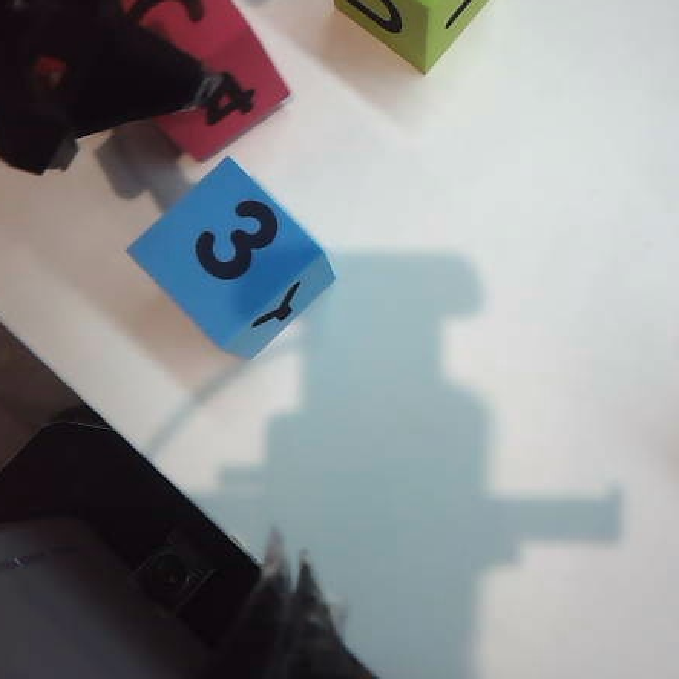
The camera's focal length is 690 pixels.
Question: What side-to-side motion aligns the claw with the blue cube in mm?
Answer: left 40 millimeters

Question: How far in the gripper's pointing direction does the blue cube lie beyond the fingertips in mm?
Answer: about 156 millimeters

